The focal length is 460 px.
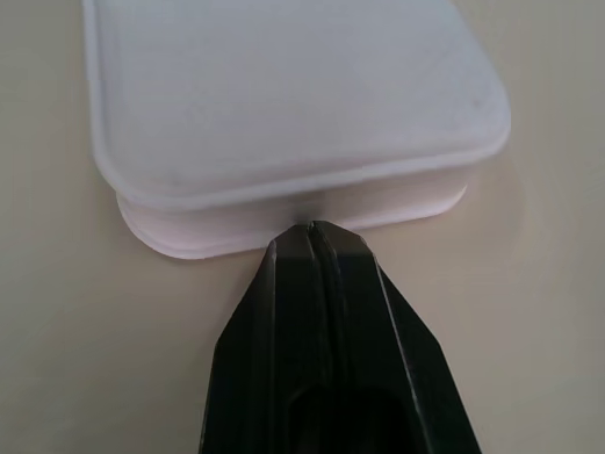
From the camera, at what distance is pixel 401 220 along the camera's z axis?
4.40 inches

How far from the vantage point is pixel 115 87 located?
0.092m

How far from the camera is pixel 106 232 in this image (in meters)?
0.104

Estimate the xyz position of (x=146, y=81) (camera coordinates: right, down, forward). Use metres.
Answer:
(-0.032, -0.030, 0.093)

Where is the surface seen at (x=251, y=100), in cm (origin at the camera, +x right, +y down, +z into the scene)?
(-1.1, -2.6, 9.3)

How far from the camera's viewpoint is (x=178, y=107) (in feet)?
0.296

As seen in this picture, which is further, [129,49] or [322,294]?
[129,49]

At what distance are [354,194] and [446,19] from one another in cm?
5.3

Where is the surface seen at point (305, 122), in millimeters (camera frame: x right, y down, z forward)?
(1, -21, 90)

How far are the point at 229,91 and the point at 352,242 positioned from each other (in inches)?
1.66

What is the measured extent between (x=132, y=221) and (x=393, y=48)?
0.069 m

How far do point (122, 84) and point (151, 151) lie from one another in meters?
0.019

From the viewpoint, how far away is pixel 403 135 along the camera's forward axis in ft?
0.303

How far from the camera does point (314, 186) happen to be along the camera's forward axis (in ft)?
0.279

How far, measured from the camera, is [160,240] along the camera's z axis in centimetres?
9.7

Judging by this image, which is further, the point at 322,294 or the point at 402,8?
the point at 402,8

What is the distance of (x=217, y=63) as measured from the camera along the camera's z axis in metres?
0.096

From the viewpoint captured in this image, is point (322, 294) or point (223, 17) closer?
point (322, 294)

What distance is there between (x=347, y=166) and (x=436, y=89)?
0.030 metres

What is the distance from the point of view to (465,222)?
11.4 cm
